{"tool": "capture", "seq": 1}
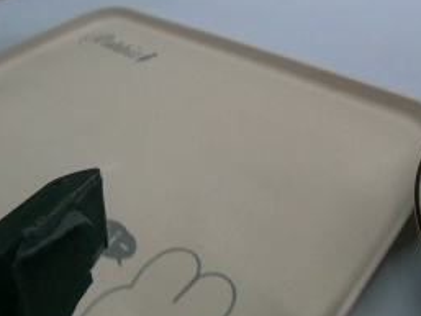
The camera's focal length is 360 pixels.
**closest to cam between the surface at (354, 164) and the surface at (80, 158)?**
surface at (354, 164)

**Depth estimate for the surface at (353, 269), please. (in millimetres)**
156

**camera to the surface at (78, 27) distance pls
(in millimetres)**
396

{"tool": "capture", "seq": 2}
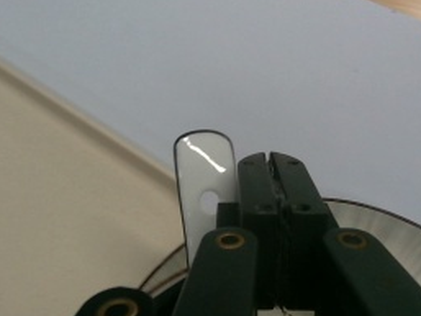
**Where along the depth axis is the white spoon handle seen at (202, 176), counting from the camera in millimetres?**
111

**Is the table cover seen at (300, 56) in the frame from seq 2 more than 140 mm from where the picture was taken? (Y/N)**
Y

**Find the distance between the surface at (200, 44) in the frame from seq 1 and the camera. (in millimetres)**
328

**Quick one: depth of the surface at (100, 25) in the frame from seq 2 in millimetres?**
276

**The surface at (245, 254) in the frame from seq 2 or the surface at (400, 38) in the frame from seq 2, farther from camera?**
surface at (400, 38) in the frame from seq 2

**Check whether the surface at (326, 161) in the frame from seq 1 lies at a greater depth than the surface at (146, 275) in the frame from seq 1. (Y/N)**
Y

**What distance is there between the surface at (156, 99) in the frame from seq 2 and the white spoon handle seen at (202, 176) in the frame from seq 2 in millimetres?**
136

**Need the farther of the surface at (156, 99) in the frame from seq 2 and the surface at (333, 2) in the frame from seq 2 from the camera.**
surface at (333, 2) in the frame from seq 2

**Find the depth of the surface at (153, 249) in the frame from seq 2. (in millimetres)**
179

